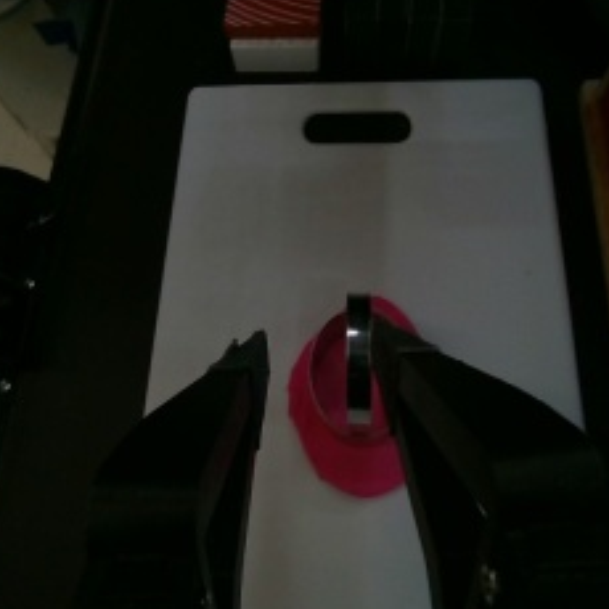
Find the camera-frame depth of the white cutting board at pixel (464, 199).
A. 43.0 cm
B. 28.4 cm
B.

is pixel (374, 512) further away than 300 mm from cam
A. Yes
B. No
B.

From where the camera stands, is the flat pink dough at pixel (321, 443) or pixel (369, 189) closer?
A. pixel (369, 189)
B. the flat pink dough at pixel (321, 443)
B.

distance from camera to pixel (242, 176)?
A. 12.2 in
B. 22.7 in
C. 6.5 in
A.

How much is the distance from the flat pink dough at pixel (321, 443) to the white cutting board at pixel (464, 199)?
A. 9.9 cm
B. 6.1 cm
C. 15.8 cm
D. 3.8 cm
C.

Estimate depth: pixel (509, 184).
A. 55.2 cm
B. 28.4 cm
B.

